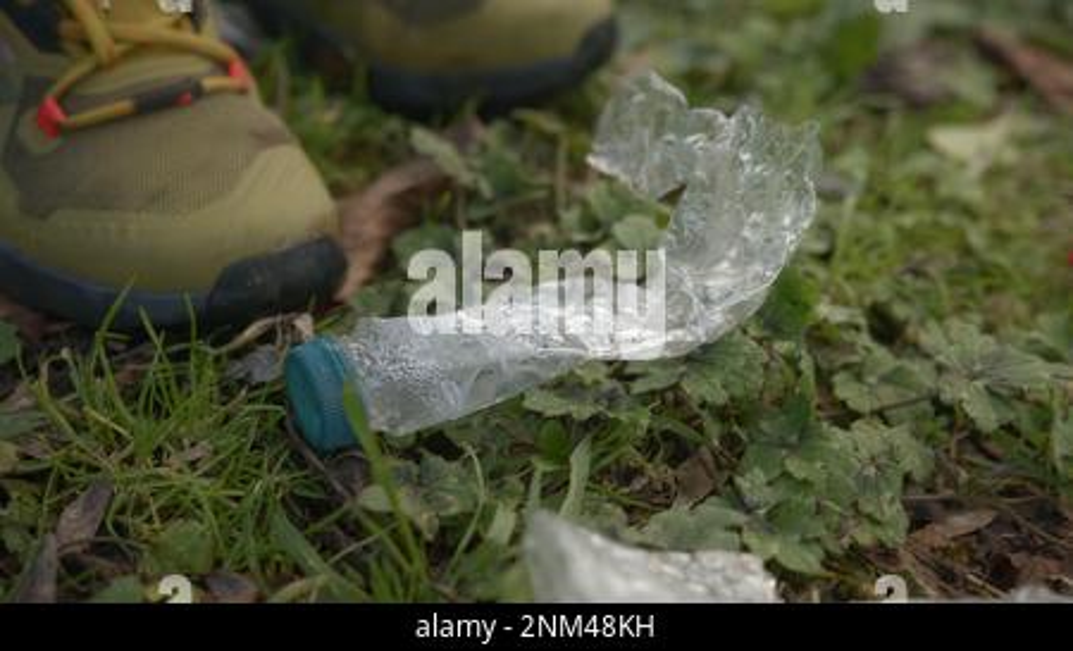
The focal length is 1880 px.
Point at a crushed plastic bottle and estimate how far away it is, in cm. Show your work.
Pixel: (697, 275)
Opposite edges: (306, 437), (816, 146)
Apparent span = sqrt((816 - 306)^2 + (437 - 146)^2) = 587 px
Real span ≈ 16.3 cm
Depth = focal length * real span / apparent span = 1880 * 16.3 / 587 = 52.2 cm
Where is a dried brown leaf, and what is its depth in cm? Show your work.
Pixel: (954, 528)
Opposite edges: (914, 540), (997, 513)
Apparent span = sqrt((997 - 914)^2 + (540 - 513)^2) = 87 px
Real span ≈ 2.4 cm
Depth = focal length * real span / apparent span = 1880 * 2.4 / 87 = 51.9 cm
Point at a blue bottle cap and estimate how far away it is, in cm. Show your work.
Pixel: (320, 394)
Opposite edges: (311, 342), (330, 451)
Apparent span = sqrt((330 - 311)^2 + (451 - 342)^2) = 111 px
Real span ≈ 2.9 cm
Depth = focal length * real span / apparent span = 1880 * 2.9 / 111 = 49.1 cm
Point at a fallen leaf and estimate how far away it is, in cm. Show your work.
Pixel: (385, 218)
Opposite edges: (337, 296), (428, 160)
Apparent span = sqrt((428 - 337)^2 + (296 - 160)^2) = 164 px
Real span ≈ 5.2 cm
Depth = focal length * real span / apparent span = 1880 * 5.2 / 164 = 59.6 cm
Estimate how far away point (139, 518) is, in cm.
49.1
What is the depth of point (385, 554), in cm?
48.1
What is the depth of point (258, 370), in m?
0.523
